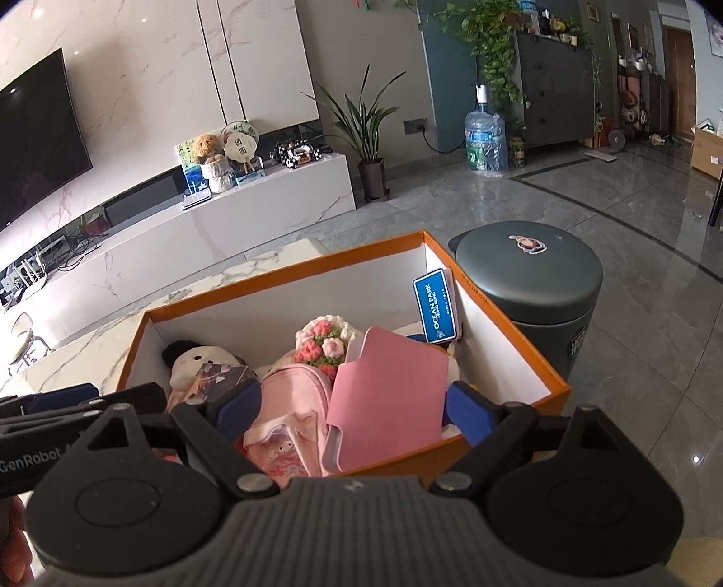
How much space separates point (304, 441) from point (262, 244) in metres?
1.50

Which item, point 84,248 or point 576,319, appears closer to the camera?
point 576,319

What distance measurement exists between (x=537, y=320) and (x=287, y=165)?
1.49 meters

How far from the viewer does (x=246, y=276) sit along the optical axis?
0.54 metres

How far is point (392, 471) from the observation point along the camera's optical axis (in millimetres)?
147

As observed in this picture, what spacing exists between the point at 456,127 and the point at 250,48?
1409 mm

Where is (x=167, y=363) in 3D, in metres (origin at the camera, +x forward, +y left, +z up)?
(0.301, 0.190, -0.060)

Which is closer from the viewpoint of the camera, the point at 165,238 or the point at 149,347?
the point at 149,347

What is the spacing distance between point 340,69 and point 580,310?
1.77 meters

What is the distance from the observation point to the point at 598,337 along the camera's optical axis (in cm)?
77.1

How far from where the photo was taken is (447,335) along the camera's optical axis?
27.2 cm

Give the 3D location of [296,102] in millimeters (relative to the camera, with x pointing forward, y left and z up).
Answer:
(1526, 308, 1049)

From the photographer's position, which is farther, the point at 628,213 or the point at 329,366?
the point at 628,213

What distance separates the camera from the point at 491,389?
25.1 cm

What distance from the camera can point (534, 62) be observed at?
159.9 cm

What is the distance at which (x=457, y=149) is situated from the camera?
2095 millimetres

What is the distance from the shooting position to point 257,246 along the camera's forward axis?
1.58 m
